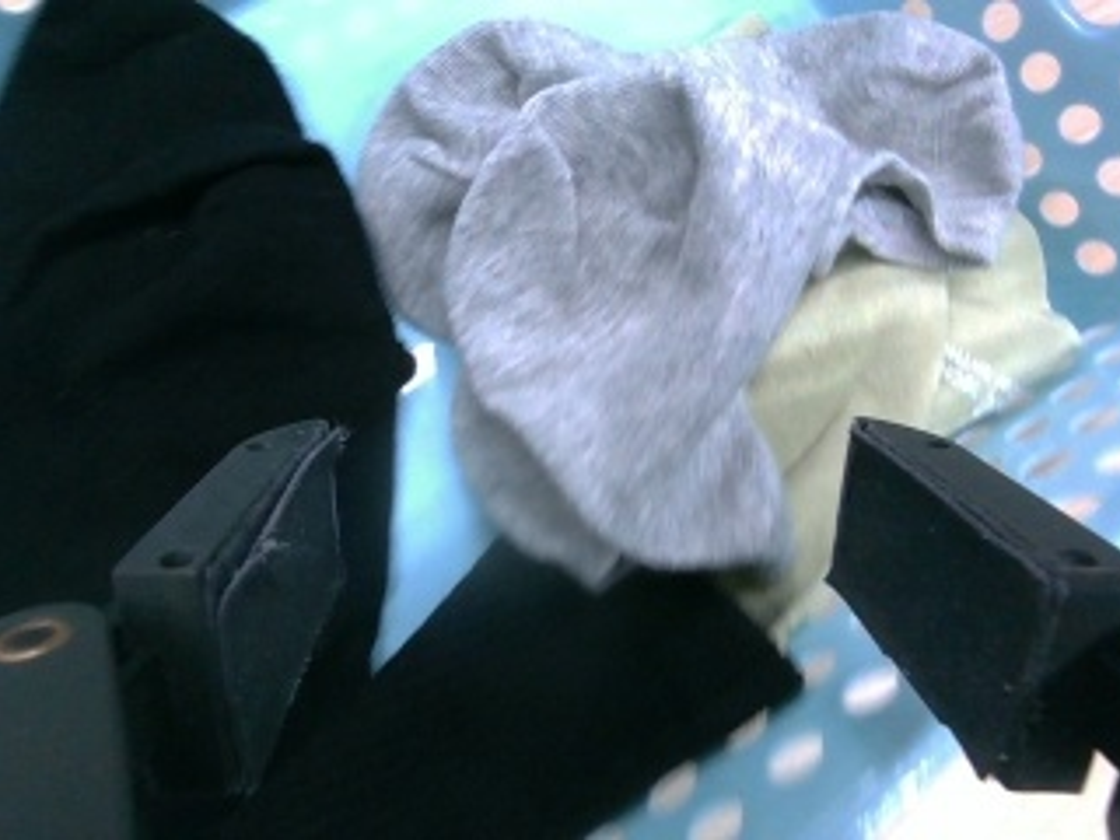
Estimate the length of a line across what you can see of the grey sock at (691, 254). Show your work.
Actual size ≈ 9.8 cm
Endpoints: (688, 50), (698, 565)
Size in the image = √((698 − 688)² + (565 − 50)²) = 515 px
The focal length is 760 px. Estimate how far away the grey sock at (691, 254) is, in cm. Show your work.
Distance from the camera = focal length × actual size ÷ size in the image = 760 × 9.8 ÷ 515 = 14.5 cm
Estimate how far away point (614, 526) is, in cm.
13.8
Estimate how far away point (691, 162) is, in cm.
14.8
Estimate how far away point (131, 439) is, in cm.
15.2
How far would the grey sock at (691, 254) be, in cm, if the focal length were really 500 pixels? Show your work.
Distance from the camera = focal length × actual size ÷ size in the image = 500 × 9.8 ÷ 515 = 9.5 cm
